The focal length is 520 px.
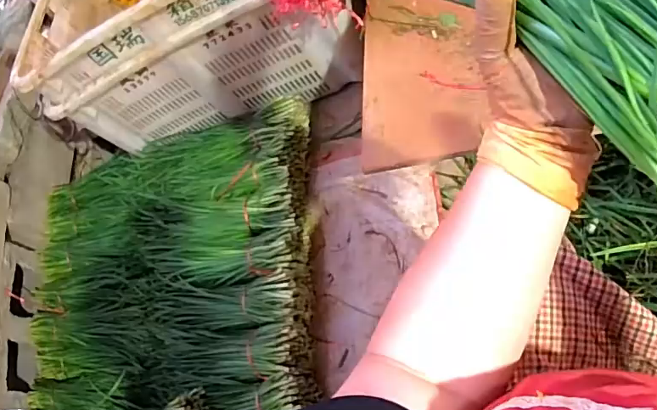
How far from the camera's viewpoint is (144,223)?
108.6cm

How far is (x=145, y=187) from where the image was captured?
1151mm

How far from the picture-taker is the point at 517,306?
0.278 m

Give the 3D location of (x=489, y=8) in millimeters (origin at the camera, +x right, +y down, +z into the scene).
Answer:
(75, -98, 236)

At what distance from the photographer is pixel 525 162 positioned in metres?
0.277

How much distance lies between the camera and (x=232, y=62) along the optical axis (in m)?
0.939

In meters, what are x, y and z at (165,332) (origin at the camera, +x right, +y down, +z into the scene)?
(-0.331, 0.242, 0.977)

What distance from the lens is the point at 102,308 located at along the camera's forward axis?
3.495 feet

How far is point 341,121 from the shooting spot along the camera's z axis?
1.097 metres

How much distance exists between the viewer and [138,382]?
994 millimetres

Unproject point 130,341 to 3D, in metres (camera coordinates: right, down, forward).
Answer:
(-0.428, 0.271, 1.016)

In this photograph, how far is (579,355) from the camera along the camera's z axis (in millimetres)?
406
